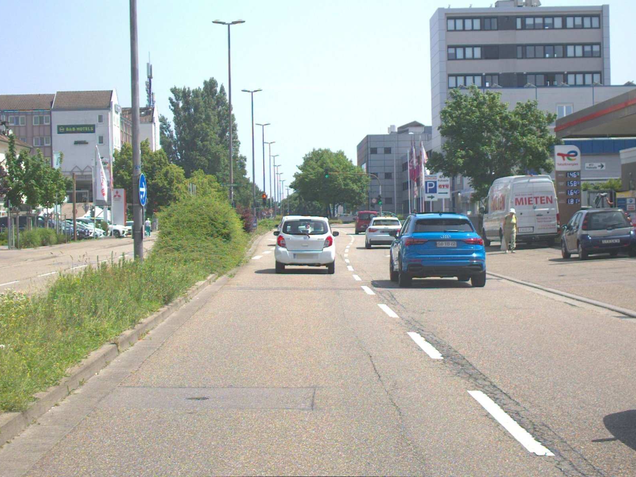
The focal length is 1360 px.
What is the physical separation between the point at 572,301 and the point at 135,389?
573 inches

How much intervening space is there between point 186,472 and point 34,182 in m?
63.4

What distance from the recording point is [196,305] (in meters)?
23.1

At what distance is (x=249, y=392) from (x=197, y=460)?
340 cm

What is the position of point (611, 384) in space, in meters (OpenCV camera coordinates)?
(2.72, 1.35, 12.65)

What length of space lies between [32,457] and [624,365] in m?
7.47

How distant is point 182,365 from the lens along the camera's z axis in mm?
14116

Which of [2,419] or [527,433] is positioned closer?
[2,419]

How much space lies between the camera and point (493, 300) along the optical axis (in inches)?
994

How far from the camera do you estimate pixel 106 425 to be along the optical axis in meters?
9.99

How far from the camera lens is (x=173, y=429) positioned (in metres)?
9.85

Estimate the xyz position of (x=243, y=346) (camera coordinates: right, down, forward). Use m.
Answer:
(-0.89, 1.28, 16.17)

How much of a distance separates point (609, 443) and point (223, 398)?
3.50 metres

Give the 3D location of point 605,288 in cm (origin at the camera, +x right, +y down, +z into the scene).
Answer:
(586, 102, 2780)

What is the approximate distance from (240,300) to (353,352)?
9.51m

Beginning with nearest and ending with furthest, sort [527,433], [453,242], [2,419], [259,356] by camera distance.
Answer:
[2,419] < [527,433] < [259,356] < [453,242]

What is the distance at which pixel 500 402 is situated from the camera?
1159 cm

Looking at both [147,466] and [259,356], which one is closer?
[147,466]

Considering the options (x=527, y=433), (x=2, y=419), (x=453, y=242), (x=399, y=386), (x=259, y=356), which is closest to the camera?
(x=2, y=419)

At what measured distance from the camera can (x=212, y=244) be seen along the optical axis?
34.3 metres

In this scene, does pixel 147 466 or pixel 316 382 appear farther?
pixel 316 382

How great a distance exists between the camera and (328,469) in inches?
331

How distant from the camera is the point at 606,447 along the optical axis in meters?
9.25
